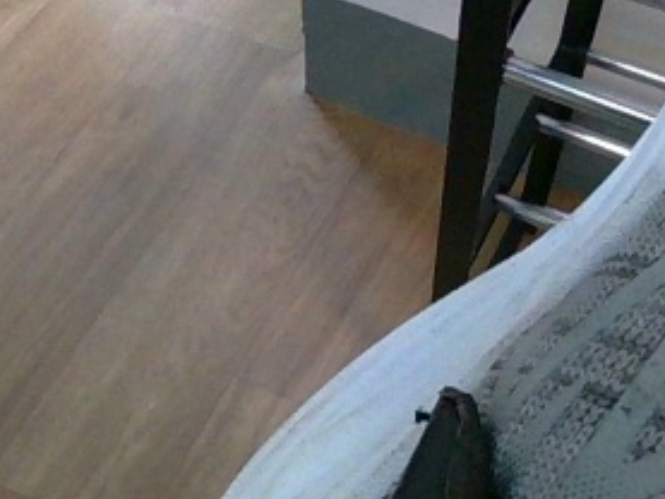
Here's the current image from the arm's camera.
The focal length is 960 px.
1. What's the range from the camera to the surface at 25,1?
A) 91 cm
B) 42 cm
A)
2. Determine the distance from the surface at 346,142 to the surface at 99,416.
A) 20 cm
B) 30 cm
B)
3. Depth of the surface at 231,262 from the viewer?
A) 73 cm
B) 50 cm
A)
